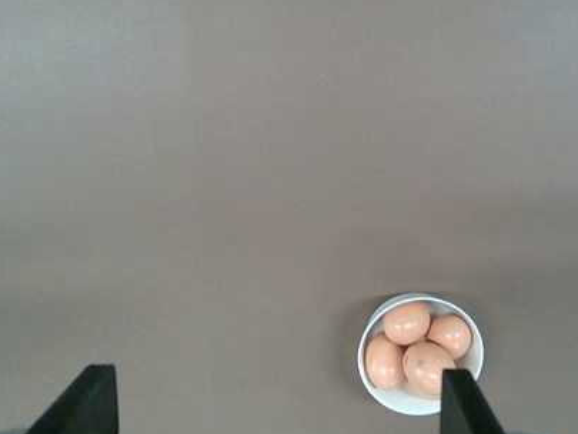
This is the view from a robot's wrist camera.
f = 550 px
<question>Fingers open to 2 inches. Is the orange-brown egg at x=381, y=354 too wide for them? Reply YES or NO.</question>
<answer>NO</answer>
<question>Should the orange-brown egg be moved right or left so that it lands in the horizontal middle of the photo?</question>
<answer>left</answer>
